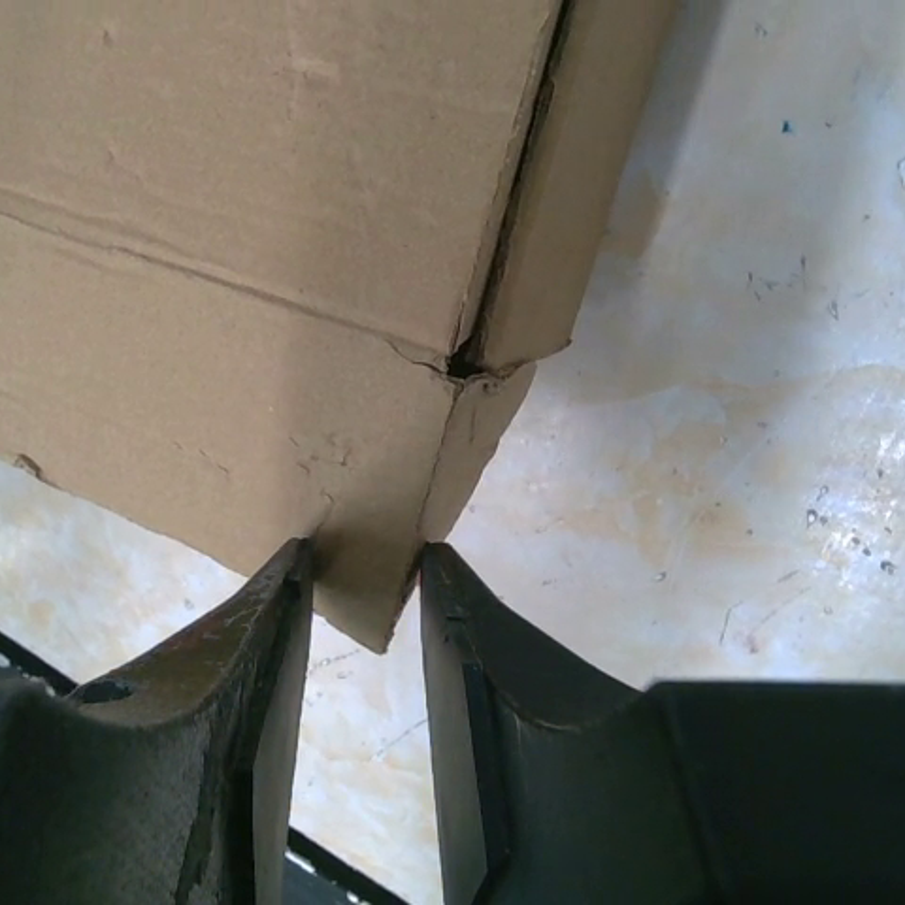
**Question:** How far off is the box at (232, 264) from whoever took this picture, in inches?
**Answer:** Roughly 5.4 in

**Question:** How far must I translate sideways so my jaws align with the box, in inches?
**Answer:** 0.9 in to the left

